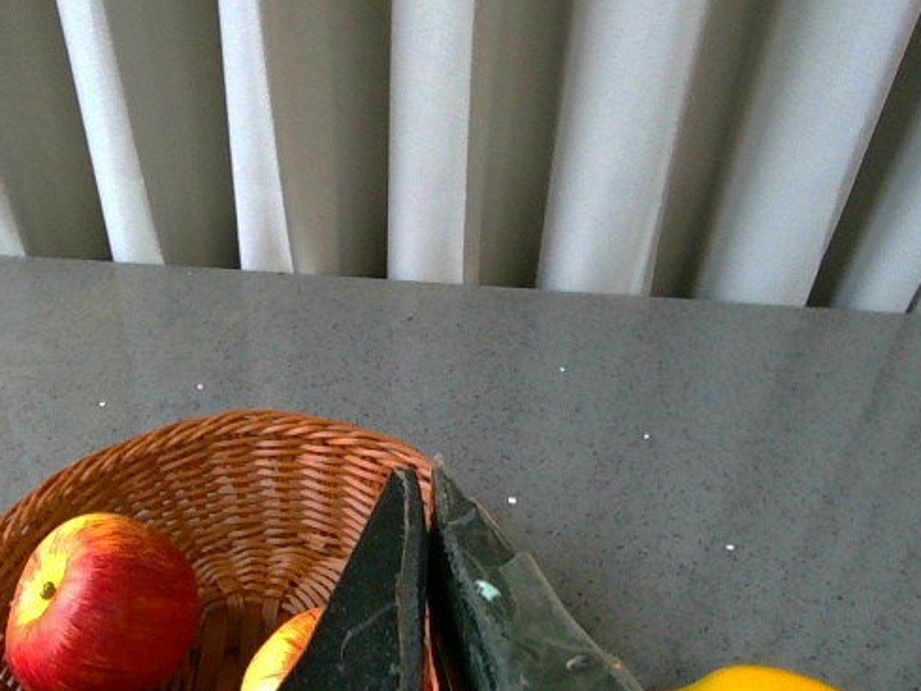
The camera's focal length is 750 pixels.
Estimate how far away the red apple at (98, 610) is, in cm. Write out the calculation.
Physical size ≈ 7.1 cm
Endpoints: (12, 610), (196, 610)
Size in pixels = 196 − 12 = 184 px
Distance = focal length × physical size ÷ size in pixels = 750 × 7.1 ÷ 184 = 28.9 cm
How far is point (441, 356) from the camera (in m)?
0.557
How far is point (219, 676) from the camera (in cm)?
32.4
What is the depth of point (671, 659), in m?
0.348
